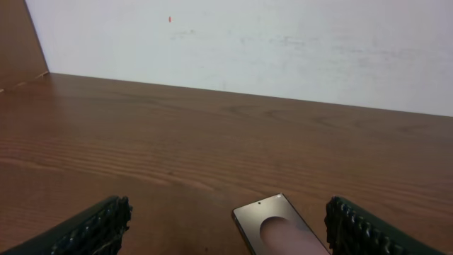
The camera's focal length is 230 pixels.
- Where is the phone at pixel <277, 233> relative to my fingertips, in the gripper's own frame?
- You'd move 0.06 m right, 0.15 m down and 0.11 m forward.
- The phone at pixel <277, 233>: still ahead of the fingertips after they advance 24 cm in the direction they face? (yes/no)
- no
